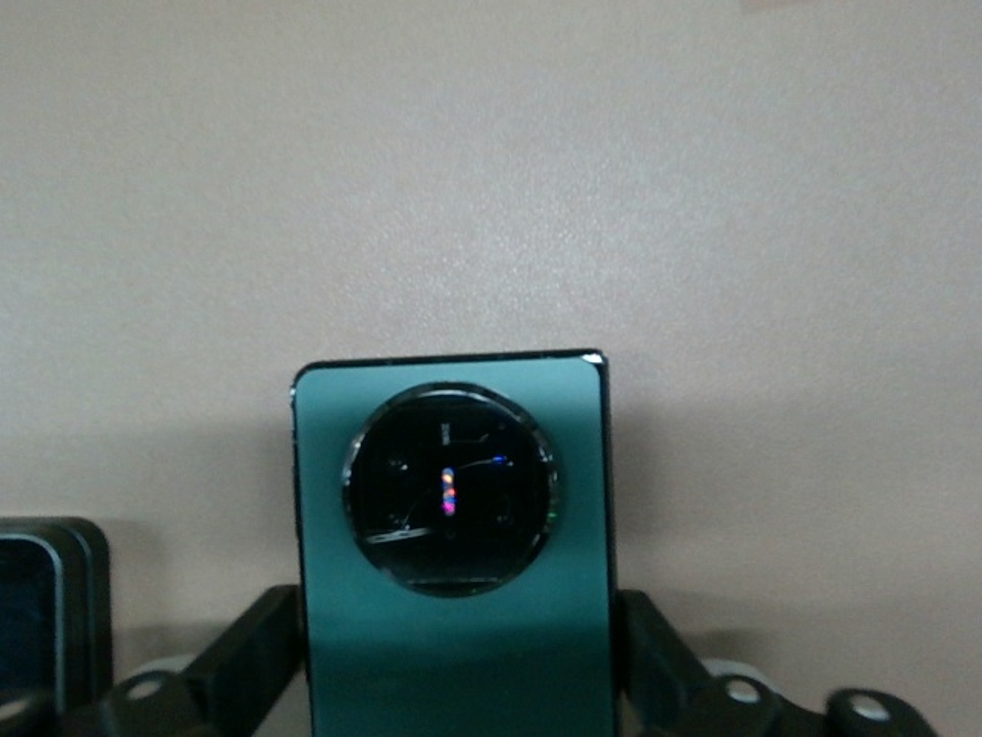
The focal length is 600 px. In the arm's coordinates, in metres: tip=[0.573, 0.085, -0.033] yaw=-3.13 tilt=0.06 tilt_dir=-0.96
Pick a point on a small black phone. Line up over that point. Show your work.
Small black phone: pixel (46, 607)
Where the gripper would land: (458, 600)
Gap right in the picture ≈ -0.087 m
Gap up in the picture ≈ 0.015 m
Picture right, in the arm's axes = (cos(yaw), sin(yaw)) = (cos(-3.13), sin(-3.13)) = (-1.000, -0.012)
Picture up, in the arm's axes = (-sin(yaw), cos(yaw)) = (0.012, -1.000)
Move = gap right * picture right + gap up * picture up = -0.087 * (-1.000, -0.012) + 0.015 * (0.012, -1.000) = (0.087, -0.014) m
Target = tip + move = (0.573, 0.085) + (0.087, -0.014) = (0.660, 0.071) m
Length of the move = sqrt(0.087^2 + (-0.014)^2) = 0.088 m
Lined up already (within 0.02 m)? 0.088 >= 0.02, so no
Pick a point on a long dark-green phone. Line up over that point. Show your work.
Long dark-green phone: pixel (456, 647)
Where the gripper would land: (458, 600)
Gap right in the picture ≈ 0.003 m
Gap up in the picture ≈ 0.006 m, after correcting for the viewing angle (in raw pixels, the point is below the landing spot)
Picture right, in the arm's axes = (cos(yaw), sin(yaw)) = (cos(-3.13), sin(-3.13)) = (-1.000, -0.012)
Picture up, in the arm's axes = (-sin(yaw), cos(yaw)) = (0.012, -1.000)
Move = gap right * picture right + gap up * picture up = 0.003 * (-1.000, -0.012) + 0.006 * (0.012, -1.000) = (-0.003, -0.006) m
Target = tip + move = (0.573, 0.085) + (-0.003, -0.006) = (0.570, 0.079) m
Length of the move = sqrt((-0.003)^2 + (-0.006)^2) = 0.007 m
Lined up already (within 0.02 m)? 0.007 < 0.02, so yes
